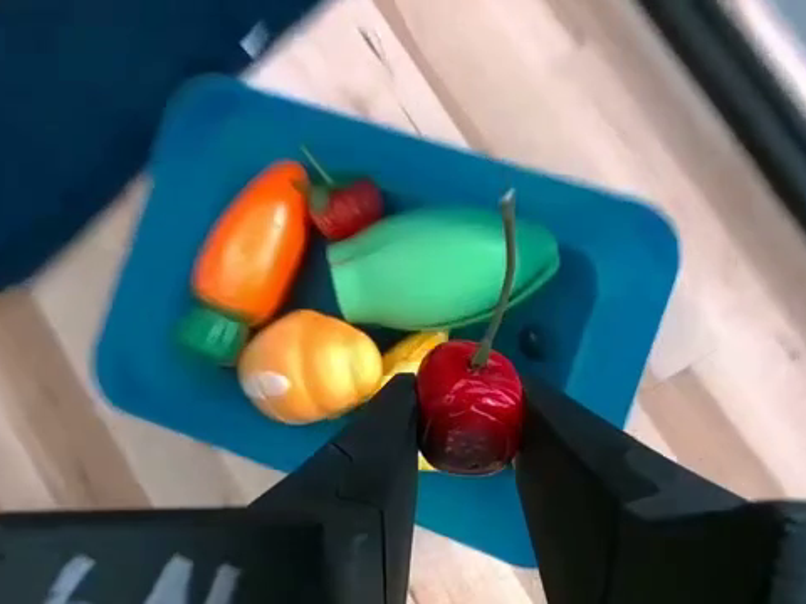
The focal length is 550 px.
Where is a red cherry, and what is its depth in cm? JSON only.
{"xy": [469, 408], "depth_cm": 9.0}
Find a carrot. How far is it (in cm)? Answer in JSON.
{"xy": [256, 247], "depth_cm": 22.7}
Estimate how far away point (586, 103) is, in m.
0.25
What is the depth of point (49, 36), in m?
0.27
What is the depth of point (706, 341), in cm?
23.7
